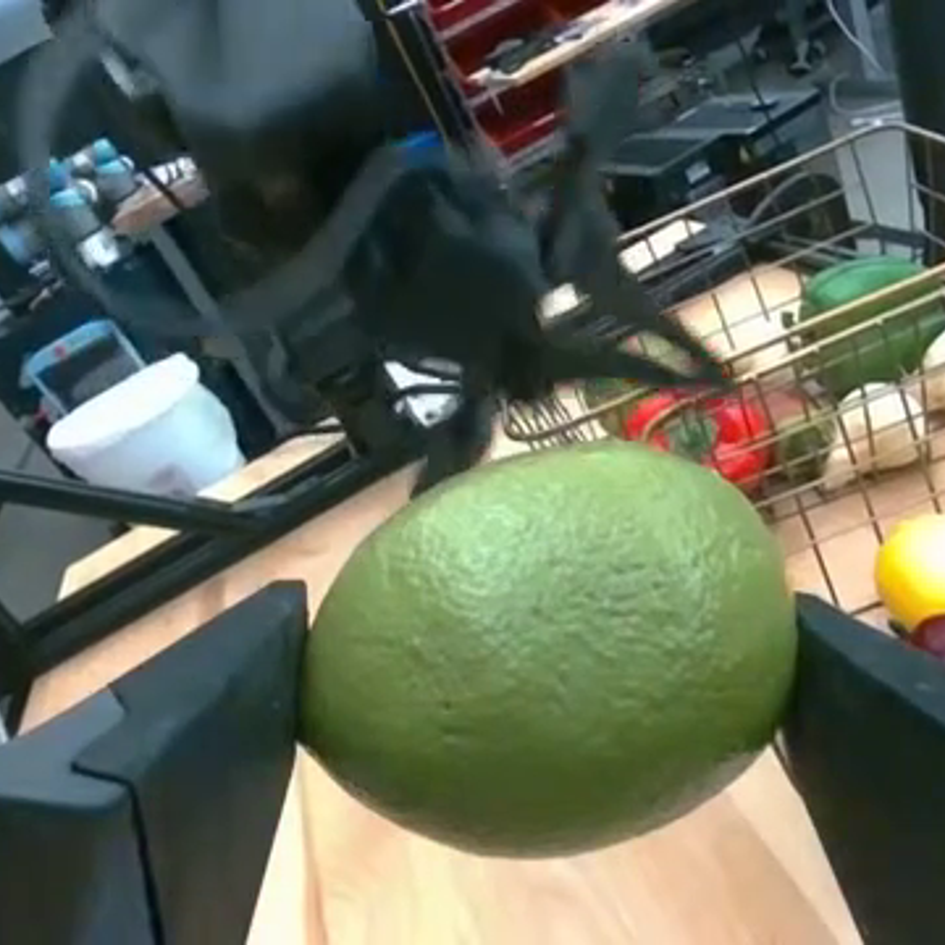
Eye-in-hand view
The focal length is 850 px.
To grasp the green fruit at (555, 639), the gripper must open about 0.054 meters.
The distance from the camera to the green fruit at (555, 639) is 0.086 meters.
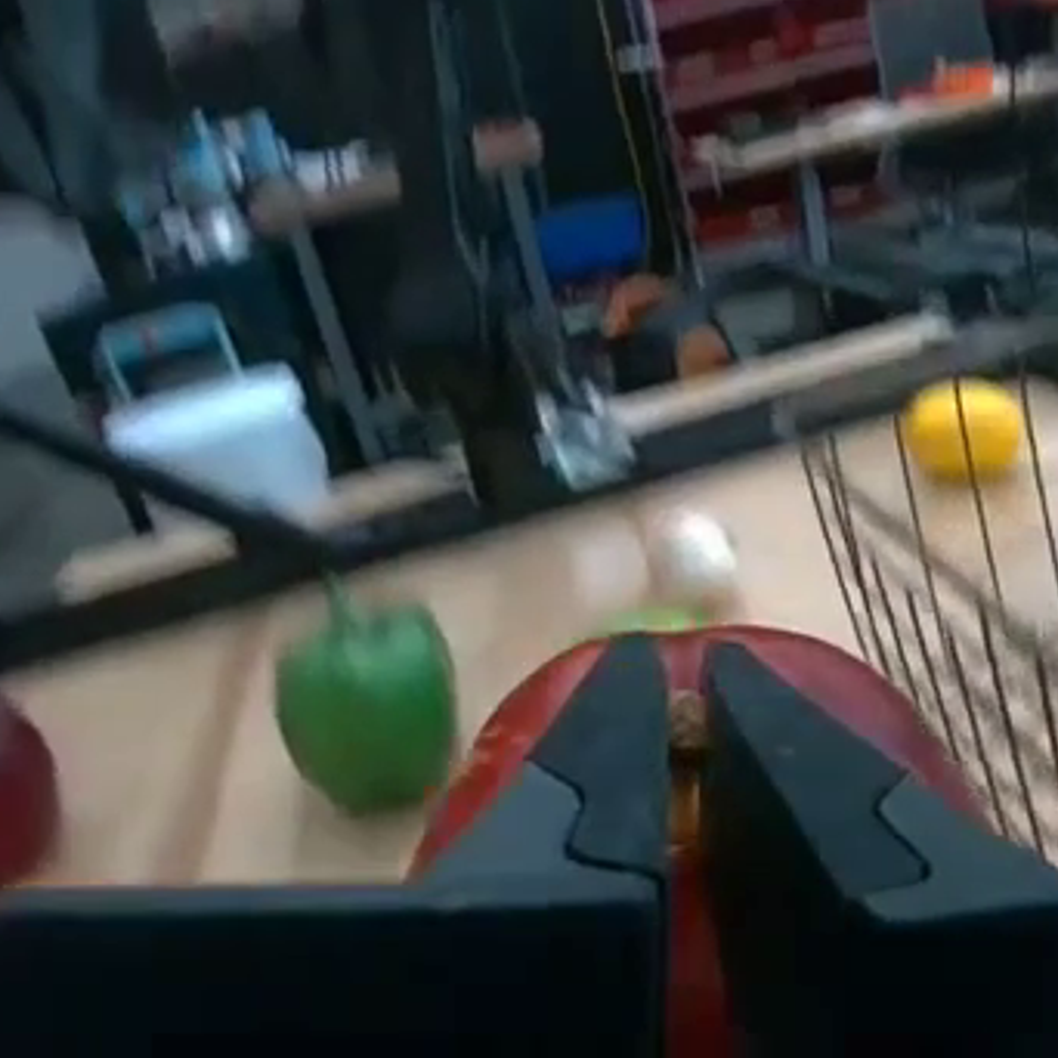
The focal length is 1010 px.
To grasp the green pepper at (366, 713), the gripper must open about 0.070 meters.
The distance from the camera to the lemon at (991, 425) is 0.558 meters.
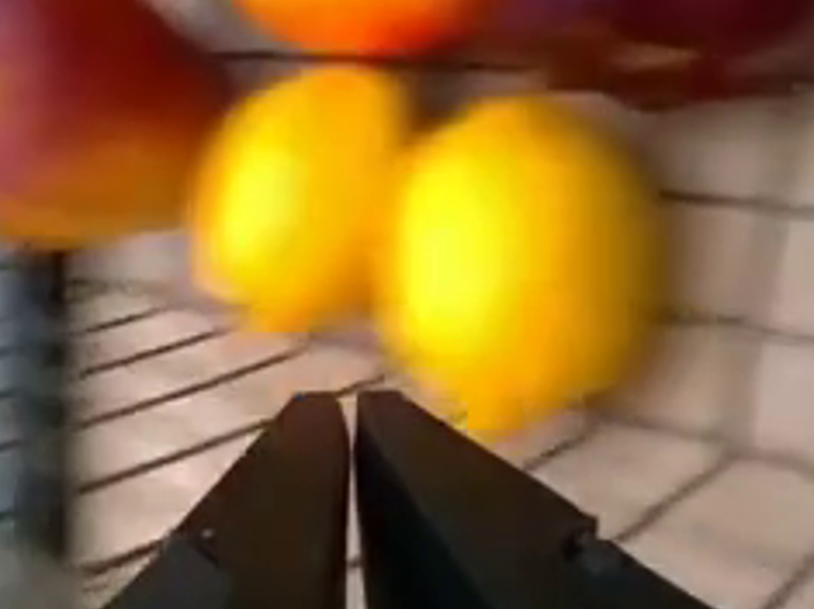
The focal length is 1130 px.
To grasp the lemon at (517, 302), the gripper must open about 0.059 meters.
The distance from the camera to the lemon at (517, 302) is 0.215 meters.
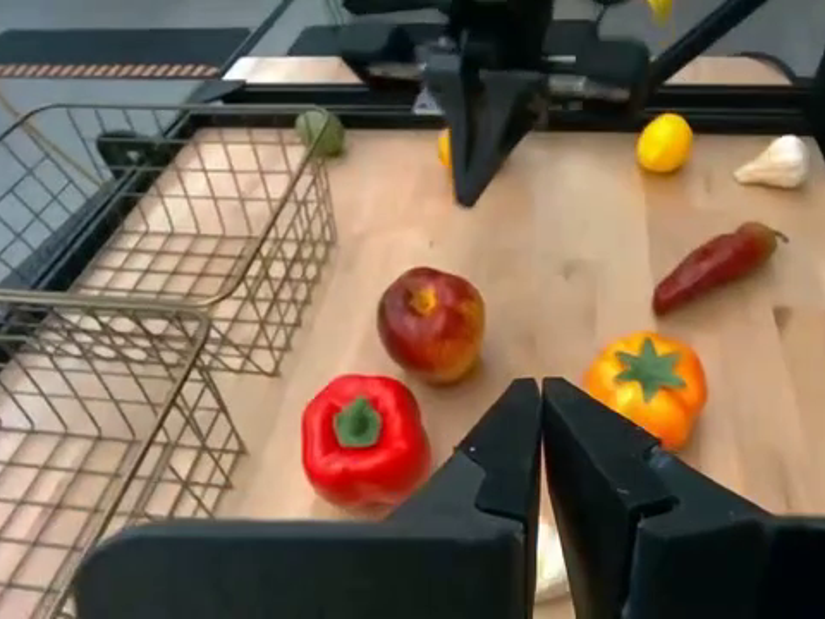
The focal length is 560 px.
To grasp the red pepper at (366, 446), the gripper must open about 0.071 meters.
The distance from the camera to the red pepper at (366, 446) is 0.319 meters.
